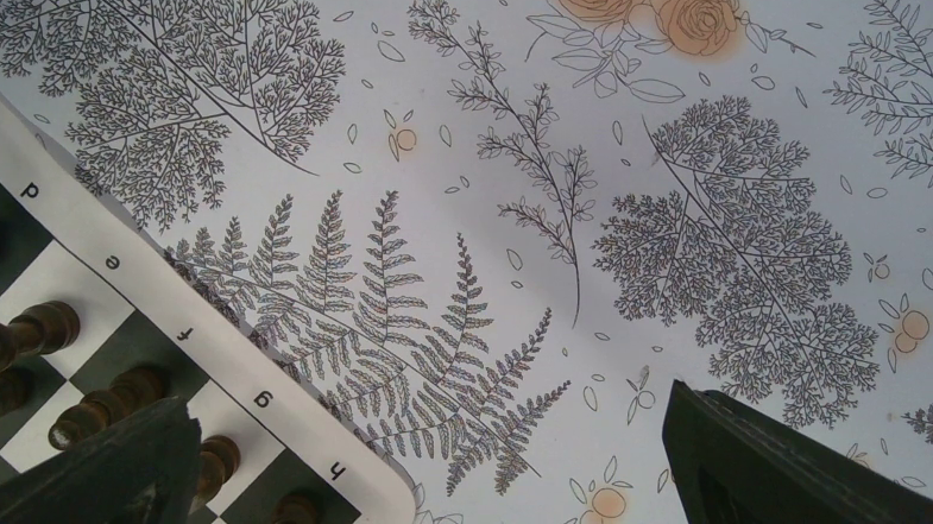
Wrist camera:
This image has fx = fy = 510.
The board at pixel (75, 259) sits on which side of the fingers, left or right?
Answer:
left
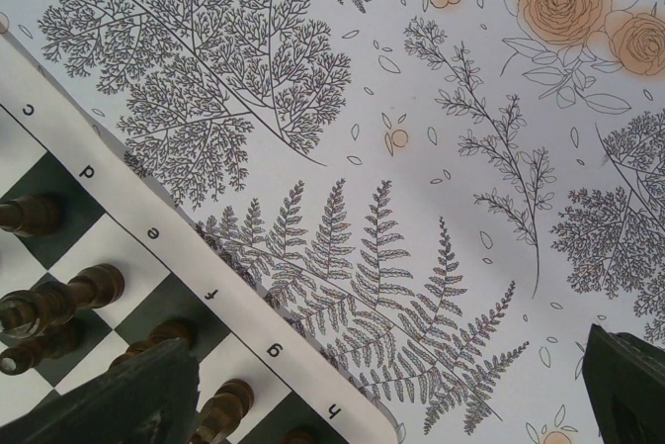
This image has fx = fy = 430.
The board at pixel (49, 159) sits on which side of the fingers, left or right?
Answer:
left
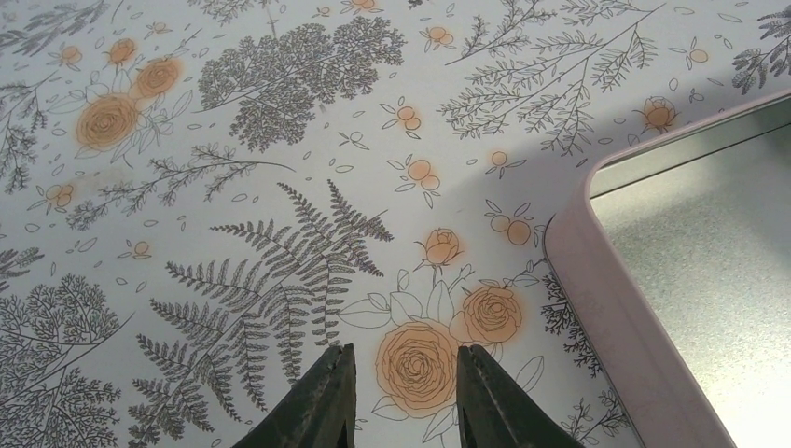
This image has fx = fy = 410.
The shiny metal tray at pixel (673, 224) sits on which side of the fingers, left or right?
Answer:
right
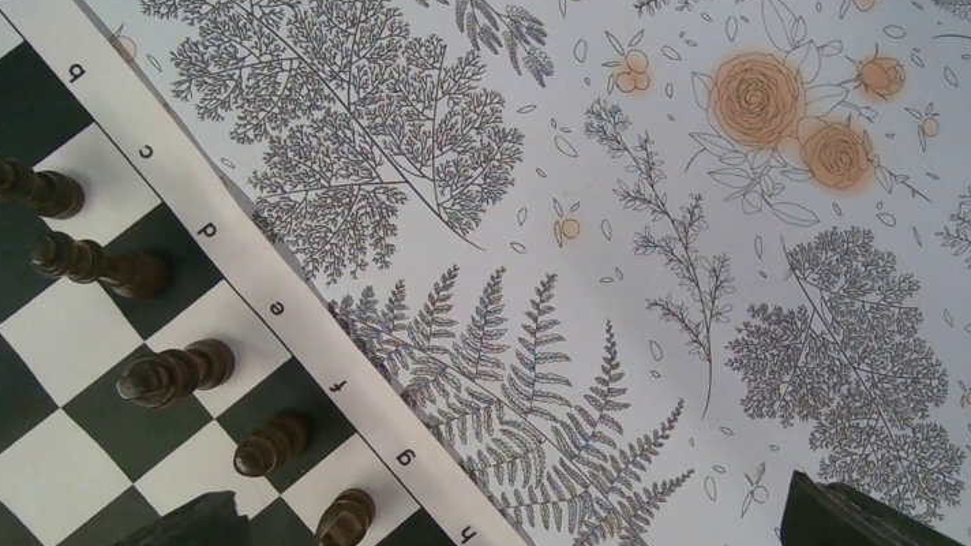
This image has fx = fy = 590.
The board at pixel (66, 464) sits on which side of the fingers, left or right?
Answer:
left
